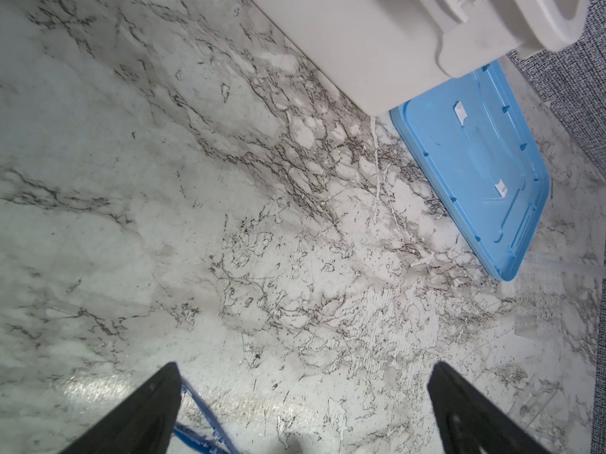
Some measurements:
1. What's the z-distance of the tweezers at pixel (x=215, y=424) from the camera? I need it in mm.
207 mm
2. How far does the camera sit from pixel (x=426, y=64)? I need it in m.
0.214 m
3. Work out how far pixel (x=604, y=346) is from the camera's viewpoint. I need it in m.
0.581 m
